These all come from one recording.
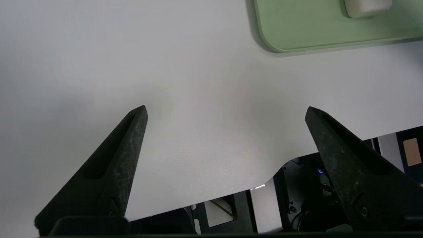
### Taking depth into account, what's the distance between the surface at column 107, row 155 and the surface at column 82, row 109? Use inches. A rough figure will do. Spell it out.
seven inches

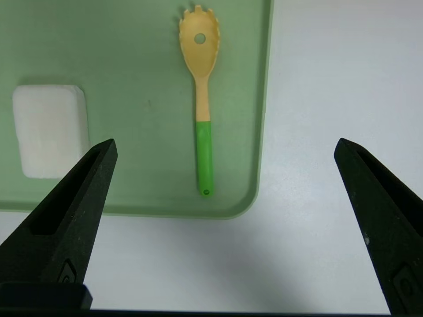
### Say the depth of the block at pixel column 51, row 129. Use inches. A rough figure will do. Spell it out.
ten inches

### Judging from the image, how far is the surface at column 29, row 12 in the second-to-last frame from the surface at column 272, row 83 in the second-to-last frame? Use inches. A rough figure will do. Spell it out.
eleven inches

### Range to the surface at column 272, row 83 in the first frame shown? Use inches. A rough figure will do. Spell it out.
eleven inches

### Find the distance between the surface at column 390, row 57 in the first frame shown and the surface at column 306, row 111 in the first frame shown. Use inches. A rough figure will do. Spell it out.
seven inches

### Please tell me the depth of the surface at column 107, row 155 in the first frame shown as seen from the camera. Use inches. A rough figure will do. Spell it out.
three inches

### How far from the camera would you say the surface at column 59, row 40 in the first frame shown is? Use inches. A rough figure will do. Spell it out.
nine inches

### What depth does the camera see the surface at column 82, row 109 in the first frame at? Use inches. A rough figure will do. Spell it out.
nine inches

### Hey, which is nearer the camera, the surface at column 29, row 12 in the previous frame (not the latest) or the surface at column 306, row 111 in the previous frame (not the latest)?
the surface at column 29, row 12 in the previous frame (not the latest)

